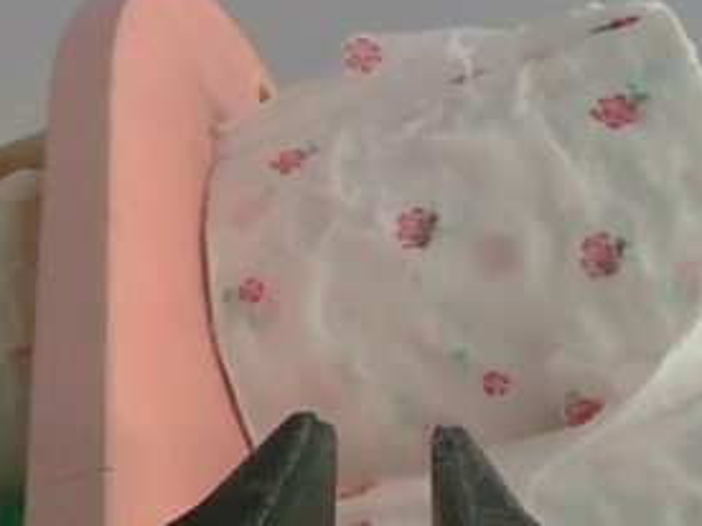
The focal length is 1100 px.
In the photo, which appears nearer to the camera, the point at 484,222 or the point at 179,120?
the point at 484,222

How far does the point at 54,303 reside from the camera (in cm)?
20.3

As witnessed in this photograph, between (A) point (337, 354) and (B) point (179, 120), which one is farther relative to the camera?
(B) point (179, 120)

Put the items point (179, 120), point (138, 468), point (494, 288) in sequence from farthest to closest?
point (179, 120), point (494, 288), point (138, 468)

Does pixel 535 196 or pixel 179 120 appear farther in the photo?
pixel 179 120

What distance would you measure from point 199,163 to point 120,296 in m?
0.065

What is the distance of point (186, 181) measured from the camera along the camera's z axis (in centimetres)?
25.1

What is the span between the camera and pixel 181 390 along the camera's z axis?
215 millimetres

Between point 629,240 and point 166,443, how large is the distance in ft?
0.326

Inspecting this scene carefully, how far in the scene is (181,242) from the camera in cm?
23.8

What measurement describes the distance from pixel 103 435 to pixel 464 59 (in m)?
0.122

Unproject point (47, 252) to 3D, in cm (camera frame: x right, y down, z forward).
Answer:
(-5.7, -0.2, 21.1)

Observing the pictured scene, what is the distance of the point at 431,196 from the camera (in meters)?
0.234

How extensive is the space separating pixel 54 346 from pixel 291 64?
1.197ft

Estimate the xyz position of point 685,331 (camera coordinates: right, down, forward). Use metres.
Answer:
(0.066, 0.014, 0.213)

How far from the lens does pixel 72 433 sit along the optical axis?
18.6 cm

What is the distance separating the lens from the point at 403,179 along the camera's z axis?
238mm

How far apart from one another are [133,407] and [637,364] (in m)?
0.097

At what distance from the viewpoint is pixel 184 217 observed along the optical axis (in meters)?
0.243

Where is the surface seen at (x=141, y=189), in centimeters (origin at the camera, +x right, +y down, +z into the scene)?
(-4.2, -1.5, 22.8)

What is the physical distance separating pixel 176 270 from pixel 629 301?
0.303 ft

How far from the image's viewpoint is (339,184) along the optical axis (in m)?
0.243

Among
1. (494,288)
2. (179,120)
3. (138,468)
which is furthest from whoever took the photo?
(179,120)
